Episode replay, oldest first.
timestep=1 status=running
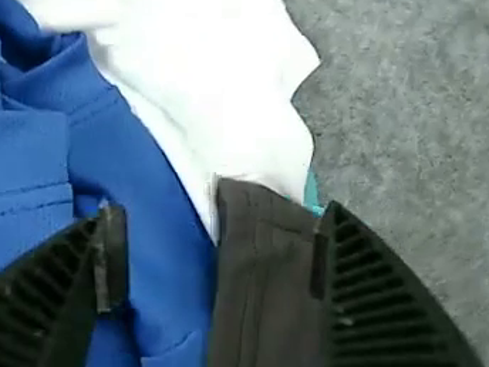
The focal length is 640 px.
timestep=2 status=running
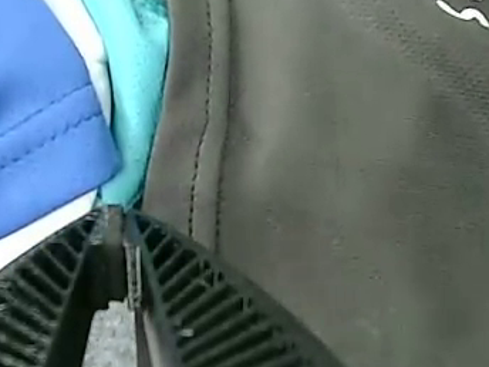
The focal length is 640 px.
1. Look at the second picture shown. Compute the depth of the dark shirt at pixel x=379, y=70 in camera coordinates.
about 143 mm
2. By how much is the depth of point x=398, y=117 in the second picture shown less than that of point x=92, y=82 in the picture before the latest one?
73 mm
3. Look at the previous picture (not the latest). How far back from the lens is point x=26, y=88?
about 208 mm
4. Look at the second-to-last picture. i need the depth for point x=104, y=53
about 232 mm
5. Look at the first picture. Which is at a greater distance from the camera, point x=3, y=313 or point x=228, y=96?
point x=228, y=96
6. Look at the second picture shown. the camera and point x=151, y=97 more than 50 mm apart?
yes
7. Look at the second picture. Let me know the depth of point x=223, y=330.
about 92 mm
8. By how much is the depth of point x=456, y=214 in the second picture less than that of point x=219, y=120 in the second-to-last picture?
91 mm
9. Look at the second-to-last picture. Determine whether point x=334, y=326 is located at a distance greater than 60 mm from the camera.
yes
